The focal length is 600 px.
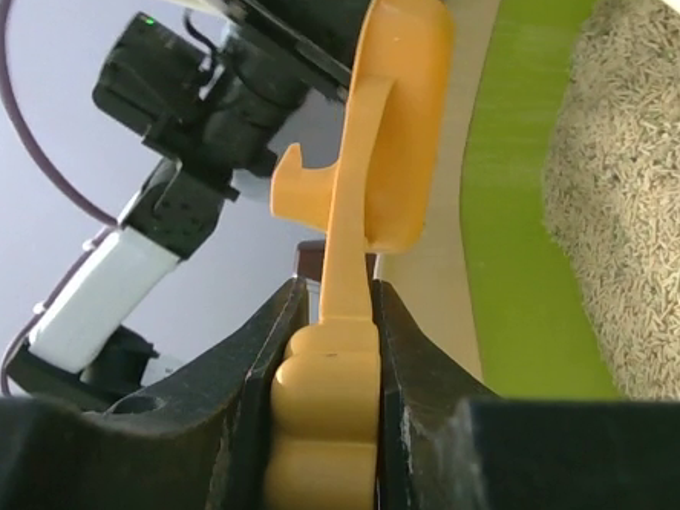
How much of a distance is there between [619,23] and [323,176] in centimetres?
23.8

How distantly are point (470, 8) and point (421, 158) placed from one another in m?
0.209

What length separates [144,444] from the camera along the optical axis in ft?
0.149

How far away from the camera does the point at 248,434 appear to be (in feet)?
0.282

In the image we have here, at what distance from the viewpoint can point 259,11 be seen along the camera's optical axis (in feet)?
1.110

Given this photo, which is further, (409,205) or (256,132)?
(256,132)

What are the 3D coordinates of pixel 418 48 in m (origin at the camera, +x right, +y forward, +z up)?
(0.025, 0.188, 0.066)

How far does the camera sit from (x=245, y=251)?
2.996 feet

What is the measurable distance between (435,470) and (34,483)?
30mm

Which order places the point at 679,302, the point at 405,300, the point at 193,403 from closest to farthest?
1. the point at 193,403
2. the point at 679,302
3. the point at 405,300

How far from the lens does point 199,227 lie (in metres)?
0.451

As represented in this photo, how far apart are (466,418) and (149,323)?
936mm

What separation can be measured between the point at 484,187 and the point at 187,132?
21.3cm

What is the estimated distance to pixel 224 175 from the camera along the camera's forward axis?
434mm

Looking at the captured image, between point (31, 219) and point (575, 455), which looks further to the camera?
point (31, 219)

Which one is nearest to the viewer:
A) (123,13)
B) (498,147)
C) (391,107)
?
(391,107)

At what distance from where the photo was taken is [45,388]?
542 millimetres

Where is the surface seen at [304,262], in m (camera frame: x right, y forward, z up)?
(-0.034, 0.585, -0.007)

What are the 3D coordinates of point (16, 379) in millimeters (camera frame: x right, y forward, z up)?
(-284, 541, -108)

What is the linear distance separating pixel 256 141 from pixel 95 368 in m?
0.286

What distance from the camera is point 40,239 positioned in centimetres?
90.9

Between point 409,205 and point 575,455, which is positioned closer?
point 575,455

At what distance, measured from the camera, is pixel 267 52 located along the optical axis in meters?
0.356
